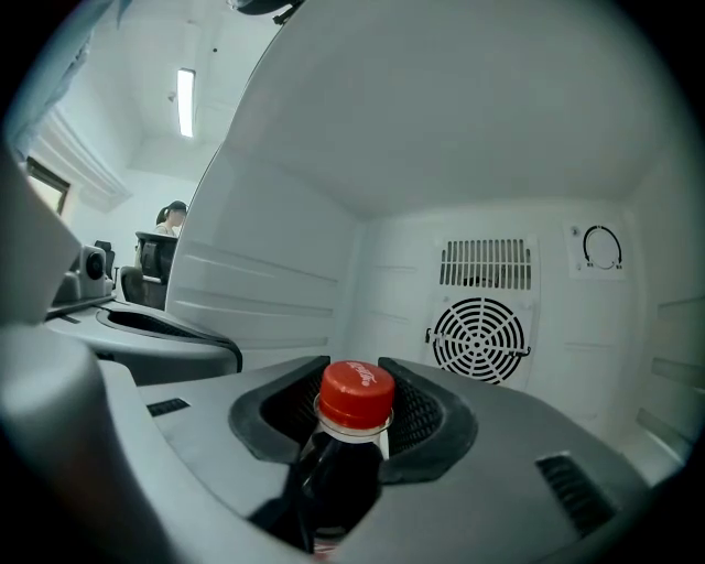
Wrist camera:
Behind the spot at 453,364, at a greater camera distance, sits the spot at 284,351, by 5.0 cm.
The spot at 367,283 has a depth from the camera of 22.7 cm.
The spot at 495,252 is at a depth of 12.8 cm.
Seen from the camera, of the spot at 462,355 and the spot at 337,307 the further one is the spot at 337,307.
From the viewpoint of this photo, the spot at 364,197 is 18.7 cm away.
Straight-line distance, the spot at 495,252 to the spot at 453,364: 11.1 cm.
